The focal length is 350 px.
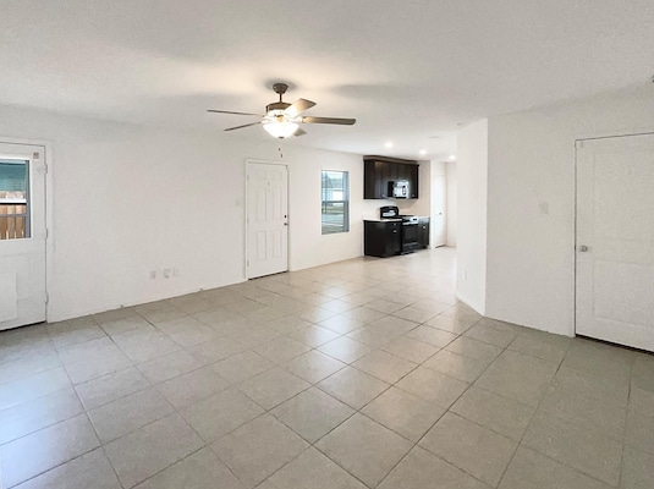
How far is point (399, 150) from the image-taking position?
24.9ft

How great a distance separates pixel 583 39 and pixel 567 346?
109 inches

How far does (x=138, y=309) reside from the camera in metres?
4.59

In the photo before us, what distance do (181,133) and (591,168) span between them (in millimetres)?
5149

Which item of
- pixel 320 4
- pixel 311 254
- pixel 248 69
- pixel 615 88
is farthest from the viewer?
pixel 311 254

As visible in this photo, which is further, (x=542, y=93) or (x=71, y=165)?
(x=71, y=165)

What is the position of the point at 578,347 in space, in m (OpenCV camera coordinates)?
(2.50, 1.03, 3.57)

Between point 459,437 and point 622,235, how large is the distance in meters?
2.80

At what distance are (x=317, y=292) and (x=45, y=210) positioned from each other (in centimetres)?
370

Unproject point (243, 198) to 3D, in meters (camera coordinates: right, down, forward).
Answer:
(-1.45, -0.79, 6.00)

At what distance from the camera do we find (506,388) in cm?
276

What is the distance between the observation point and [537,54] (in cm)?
257

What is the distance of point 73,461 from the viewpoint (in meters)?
1.89

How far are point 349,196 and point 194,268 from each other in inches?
160

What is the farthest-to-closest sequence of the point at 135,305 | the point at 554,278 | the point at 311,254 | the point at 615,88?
the point at 311,254 > the point at 135,305 > the point at 554,278 > the point at 615,88

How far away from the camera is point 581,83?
10.3ft

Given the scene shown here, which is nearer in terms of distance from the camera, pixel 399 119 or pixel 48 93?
pixel 48 93

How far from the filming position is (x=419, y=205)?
10019 millimetres

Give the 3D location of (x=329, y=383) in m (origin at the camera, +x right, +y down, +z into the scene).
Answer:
(0.01, 1.12, 2.79)

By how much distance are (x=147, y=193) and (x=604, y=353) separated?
5.66 metres

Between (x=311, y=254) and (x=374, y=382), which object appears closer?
(x=374, y=382)

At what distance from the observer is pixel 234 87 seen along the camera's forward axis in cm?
318

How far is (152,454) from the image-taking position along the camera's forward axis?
1969 millimetres
